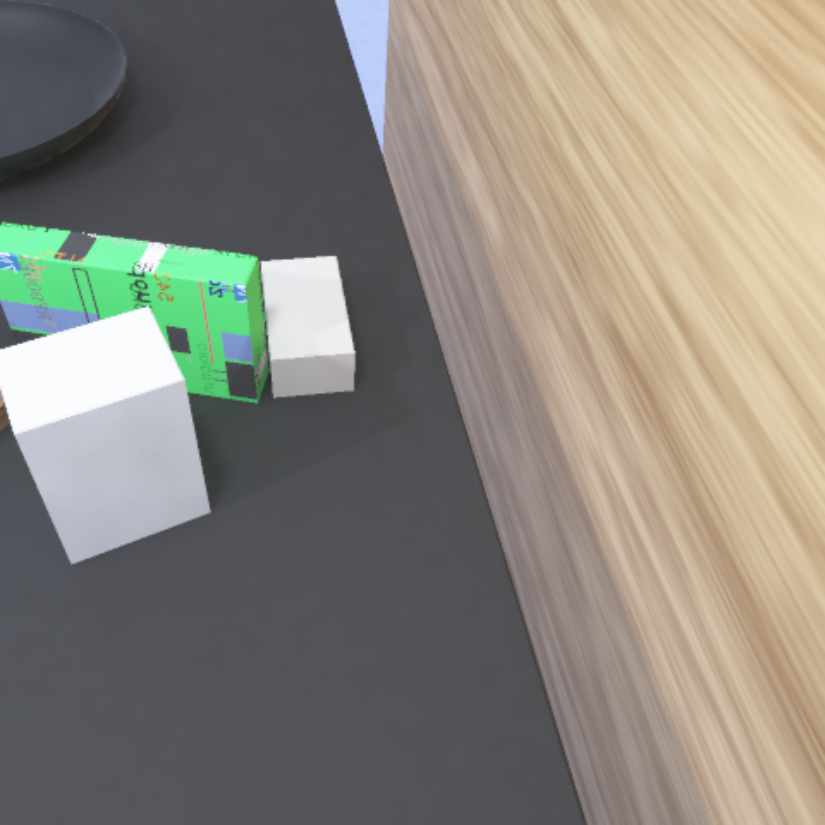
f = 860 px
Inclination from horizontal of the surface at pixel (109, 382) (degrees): 0°
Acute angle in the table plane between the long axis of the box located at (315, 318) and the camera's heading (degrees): 14°
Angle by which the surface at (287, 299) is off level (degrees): 0°
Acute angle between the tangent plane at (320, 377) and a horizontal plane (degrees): 90°
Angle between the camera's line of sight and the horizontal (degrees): 48°
